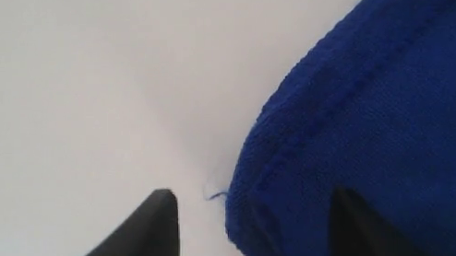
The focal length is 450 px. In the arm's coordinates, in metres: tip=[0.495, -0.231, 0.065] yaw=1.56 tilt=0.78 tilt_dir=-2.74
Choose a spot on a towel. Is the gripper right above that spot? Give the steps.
Towel: pixel (432, 83)
Where the gripper would land: (298, 231)
Error right in the picture ≈ 0.049 m
Error up in the picture ≈ 0.050 m
Picture right, in the arm's axes = (cos(yaw), sin(yaw)) = (cos(1.56), sin(1.56)) = (0.011, 1.000)
Picture up, in the arm's axes = (-sin(yaw), cos(yaw)) = (-1.000, 0.011)
Move = error right × picture right + error up × picture up = 0.049 × (0.011, 1.000) + 0.050 × (-1.000, 0.011) = (-0.049, 0.050) m
Target = tip + move = (0.495, -0.231) + (-0.049, 0.050) = (0.446, -0.181) m
Length of the move = √((-0.049)² + 0.050²) = 0.070 m
Lined up (within 0.02 m)? 0.070 ≥ 0.02, so no
